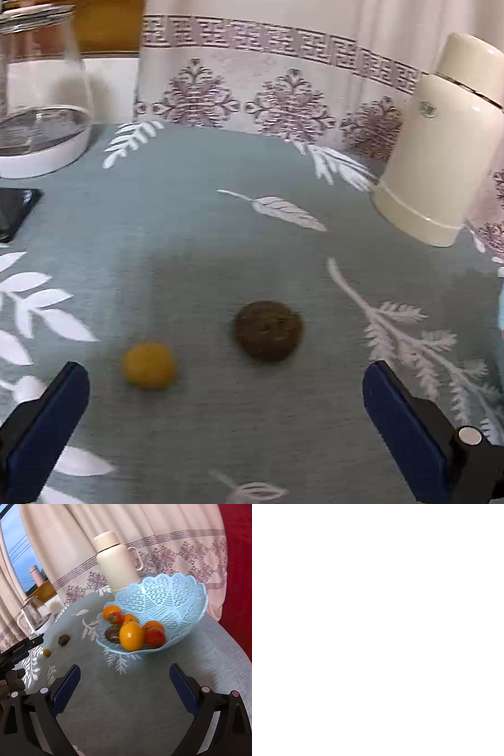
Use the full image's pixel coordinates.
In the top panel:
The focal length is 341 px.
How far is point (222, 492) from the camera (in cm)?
13.8
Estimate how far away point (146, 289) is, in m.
0.23
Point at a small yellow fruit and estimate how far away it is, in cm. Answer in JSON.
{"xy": [149, 365], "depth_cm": 16.8}
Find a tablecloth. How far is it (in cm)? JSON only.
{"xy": [171, 218], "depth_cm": 29.4}
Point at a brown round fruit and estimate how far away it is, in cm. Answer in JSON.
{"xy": [269, 332], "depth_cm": 19.5}
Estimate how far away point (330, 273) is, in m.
0.27
